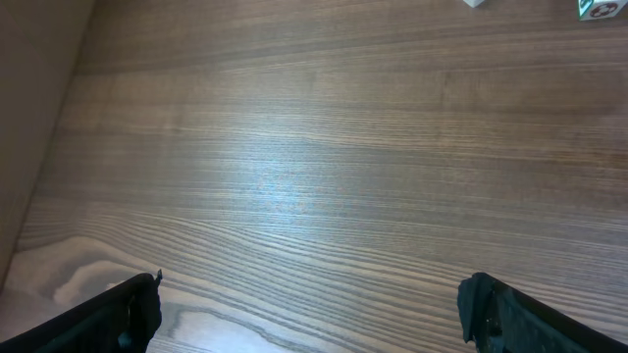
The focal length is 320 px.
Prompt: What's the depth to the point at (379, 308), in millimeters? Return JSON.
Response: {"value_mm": 343}

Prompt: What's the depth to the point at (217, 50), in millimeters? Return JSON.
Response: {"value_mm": 484}

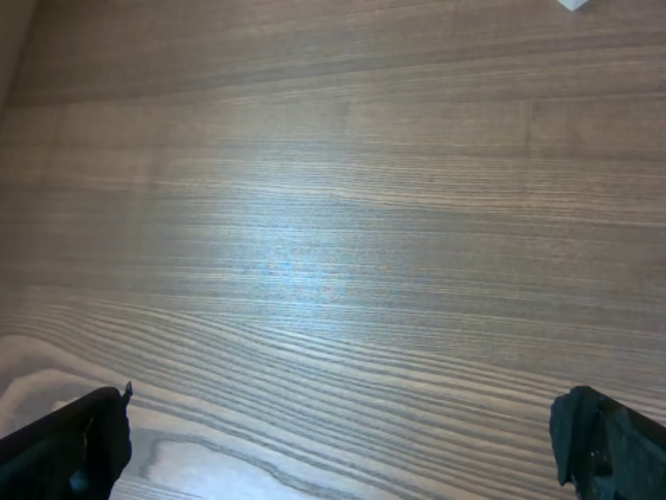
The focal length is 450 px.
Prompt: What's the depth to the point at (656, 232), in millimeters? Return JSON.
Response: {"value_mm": 324}

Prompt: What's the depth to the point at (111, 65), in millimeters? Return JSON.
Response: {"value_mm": 538}

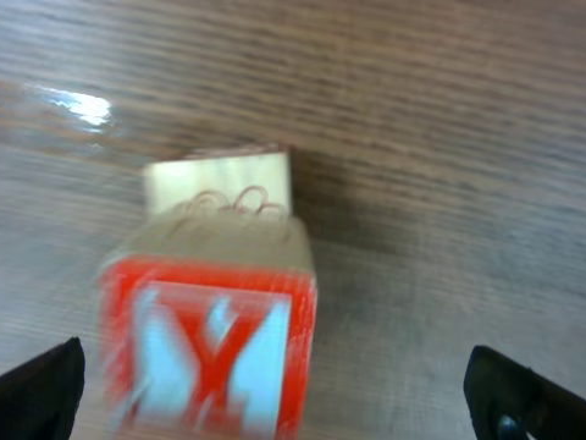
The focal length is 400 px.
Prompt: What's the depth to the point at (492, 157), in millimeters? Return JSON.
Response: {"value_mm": 114}

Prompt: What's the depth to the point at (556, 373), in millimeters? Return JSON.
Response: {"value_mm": 133}

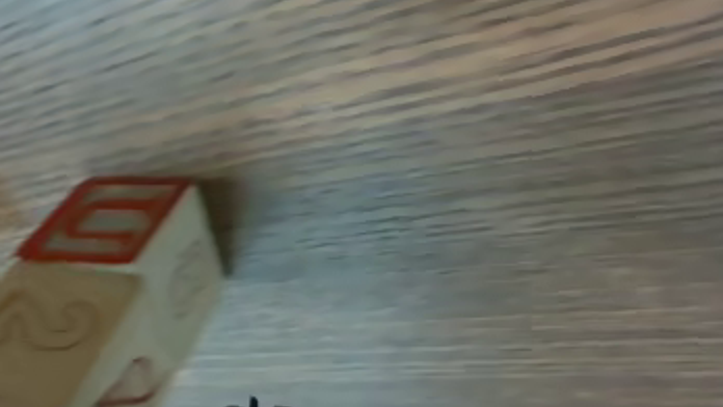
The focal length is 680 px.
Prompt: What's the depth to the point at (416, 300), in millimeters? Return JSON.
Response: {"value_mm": 151}

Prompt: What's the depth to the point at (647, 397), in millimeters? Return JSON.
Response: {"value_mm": 154}

